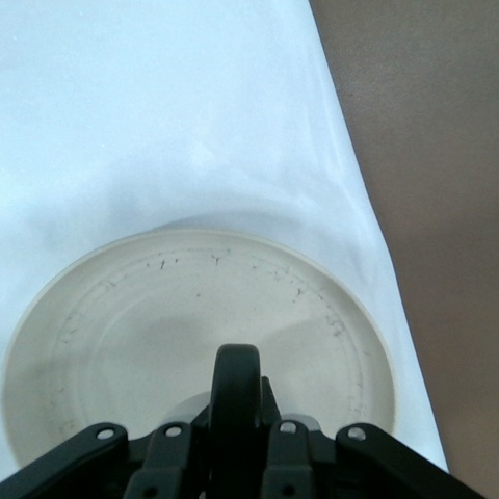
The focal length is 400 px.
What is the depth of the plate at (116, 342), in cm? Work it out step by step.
Real size ~ 20.7 cm
Edge pixels: (7, 354), (372, 322)
Size in pixels = sqrt((372 - 7)**2 + (354 - 322)**2) = 366 px
Distance from the camera = focal length * real size / size in pixels = 400 * 20.7 / 366 = 22.6 cm
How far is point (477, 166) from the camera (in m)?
0.23
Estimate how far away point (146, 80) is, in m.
0.21
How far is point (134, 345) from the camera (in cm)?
24.2
